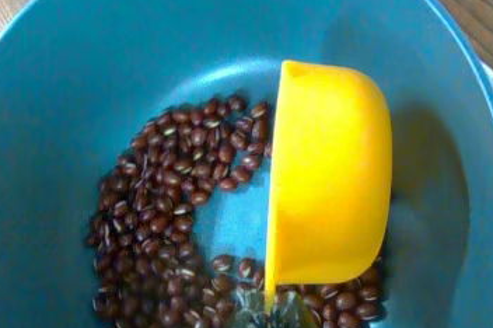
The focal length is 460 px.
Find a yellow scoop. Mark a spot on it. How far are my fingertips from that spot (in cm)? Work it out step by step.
Where the fingertips would meet: at (276, 314), depth: about 9.5 cm
Yellow scoop: at (329, 182), depth: about 10.5 cm
Ahead = object depth - fingertip depth = 10.5 - 9.5 = 1.0 cm
Right of the fingertips: about 1.2 cm
Down from the fingertips: about -2.7 cm
Straight-line distance = sqrt(ahead^2 + right^2 + down^2) = sqrt(1.0^2 + 1.2^2 + (-2.7)^2) = 3.1 cm
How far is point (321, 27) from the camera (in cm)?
16.0
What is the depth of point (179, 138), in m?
0.18
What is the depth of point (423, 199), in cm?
14.8
